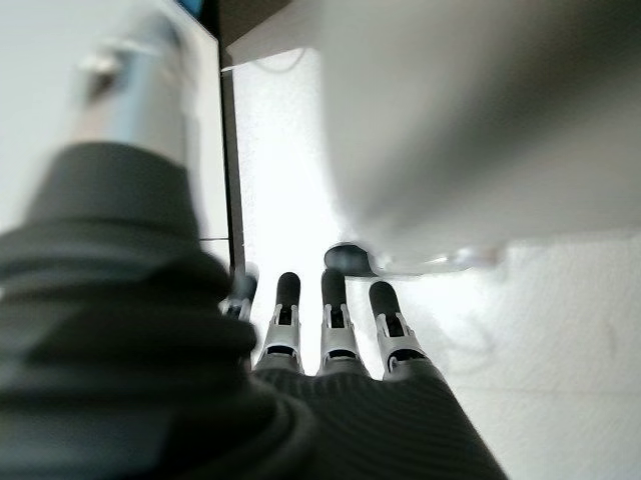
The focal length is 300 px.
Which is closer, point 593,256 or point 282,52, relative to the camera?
point 593,256

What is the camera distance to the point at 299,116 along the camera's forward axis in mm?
612

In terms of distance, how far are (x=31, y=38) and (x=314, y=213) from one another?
0.466 metres

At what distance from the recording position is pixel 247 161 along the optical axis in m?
0.642

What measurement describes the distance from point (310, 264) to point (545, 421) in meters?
0.472

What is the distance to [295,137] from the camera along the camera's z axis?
0.615 m

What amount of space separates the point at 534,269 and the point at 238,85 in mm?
656

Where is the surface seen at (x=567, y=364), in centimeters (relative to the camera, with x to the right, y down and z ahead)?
(43.0, 19.0, 45.5)

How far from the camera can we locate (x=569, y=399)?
0.455m

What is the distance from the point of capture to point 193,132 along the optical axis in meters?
0.493

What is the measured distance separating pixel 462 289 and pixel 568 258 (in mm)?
157

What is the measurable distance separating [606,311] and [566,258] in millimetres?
95

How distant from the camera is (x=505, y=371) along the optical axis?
493 millimetres

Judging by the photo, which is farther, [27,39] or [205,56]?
[205,56]

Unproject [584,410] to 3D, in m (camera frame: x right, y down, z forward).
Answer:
(0.454, 0.261, 0.446)

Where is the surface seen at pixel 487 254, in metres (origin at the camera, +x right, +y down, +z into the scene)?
(0.326, 0.018, 0.496)

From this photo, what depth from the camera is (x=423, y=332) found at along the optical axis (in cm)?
54.0

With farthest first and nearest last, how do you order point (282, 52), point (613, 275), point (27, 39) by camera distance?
point (282, 52), point (613, 275), point (27, 39)

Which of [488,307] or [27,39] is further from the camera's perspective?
[488,307]

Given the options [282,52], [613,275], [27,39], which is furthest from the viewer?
[282,52]

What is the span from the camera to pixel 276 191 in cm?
63.0

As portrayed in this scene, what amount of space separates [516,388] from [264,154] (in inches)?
24.84

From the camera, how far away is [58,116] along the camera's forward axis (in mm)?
311
